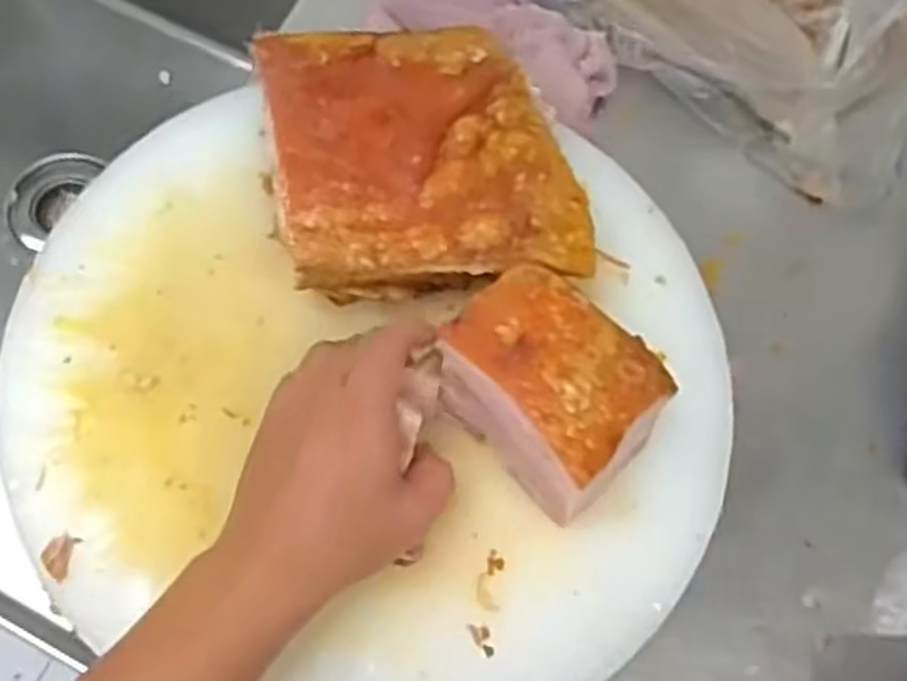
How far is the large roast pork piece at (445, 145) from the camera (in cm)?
47.4
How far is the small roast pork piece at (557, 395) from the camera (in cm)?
44.1
